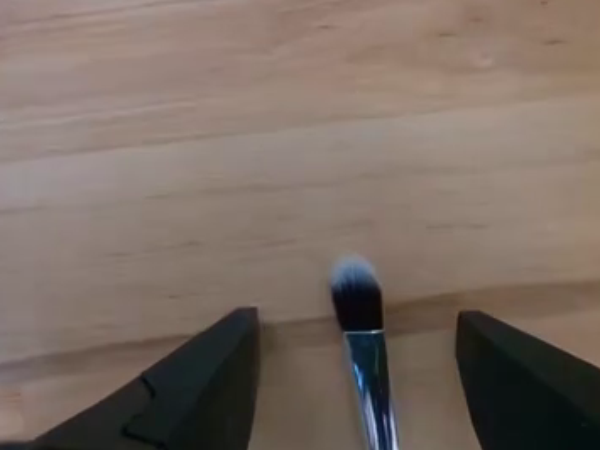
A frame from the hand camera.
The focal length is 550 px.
The three-part move needed to put the fingertips on the paintbrush at (367, 383) is 1 millimetre to the right, 6 millimetres down and 9 millimetres back.
